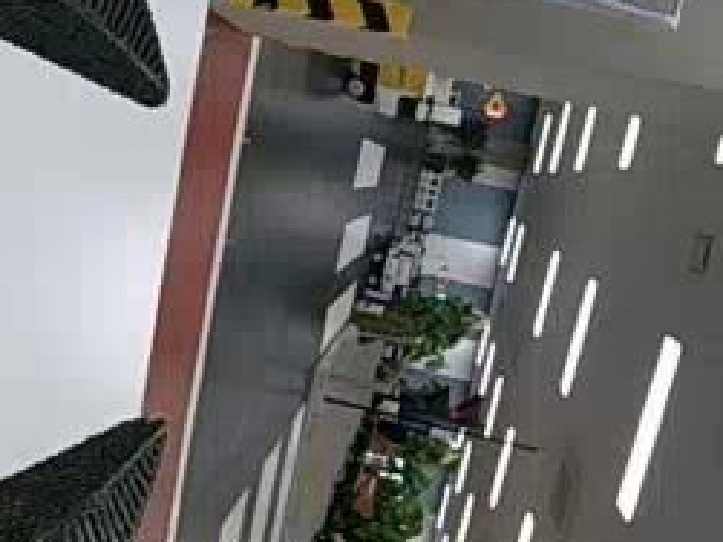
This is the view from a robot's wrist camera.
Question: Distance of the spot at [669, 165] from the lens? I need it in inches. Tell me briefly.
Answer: From the viewpoint of this photo, the spot at [669, 165] is 189.2 in away.

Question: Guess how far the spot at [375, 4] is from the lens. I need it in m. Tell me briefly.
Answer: Measured from the camera, the spot at [375, 4] is 1.997 m away.

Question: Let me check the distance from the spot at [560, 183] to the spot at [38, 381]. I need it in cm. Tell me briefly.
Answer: Measured in 3D, the distance from the spot at [560, 183] to the spot at [38, 381] is 911.2 cm.

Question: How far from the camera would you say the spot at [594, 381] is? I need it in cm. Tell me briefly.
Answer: The spot at [594, 381] lies at roughly 560.5 cm from the camera.

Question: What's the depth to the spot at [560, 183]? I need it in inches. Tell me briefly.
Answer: The spot at [560, 183] sits 350.7 in from the camera.

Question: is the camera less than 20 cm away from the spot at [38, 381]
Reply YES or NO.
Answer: NO

